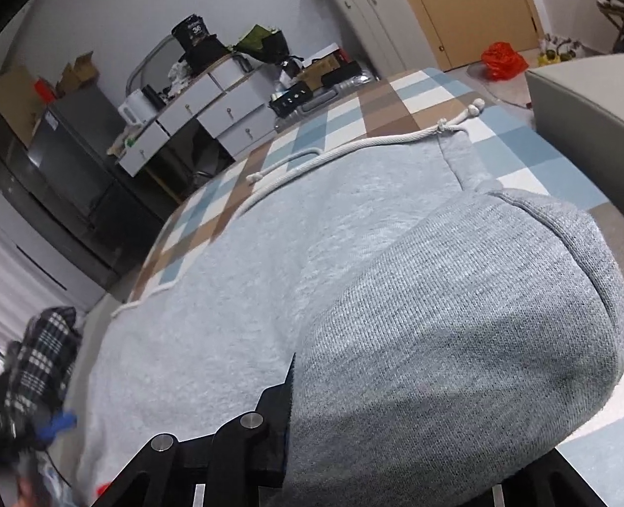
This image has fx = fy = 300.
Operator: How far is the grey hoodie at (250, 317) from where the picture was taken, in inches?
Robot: The camera is 7.2 in from the grey hoodie at (250, 317).
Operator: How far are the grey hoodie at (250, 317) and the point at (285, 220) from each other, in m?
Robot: Estimated: 0.083 m.
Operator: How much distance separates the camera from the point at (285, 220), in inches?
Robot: It's 9.2 in away.
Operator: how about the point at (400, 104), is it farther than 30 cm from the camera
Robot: yes
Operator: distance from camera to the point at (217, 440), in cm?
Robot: 6.5 cm.
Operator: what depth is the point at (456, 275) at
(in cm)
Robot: I'd estimate 7.3 cm.
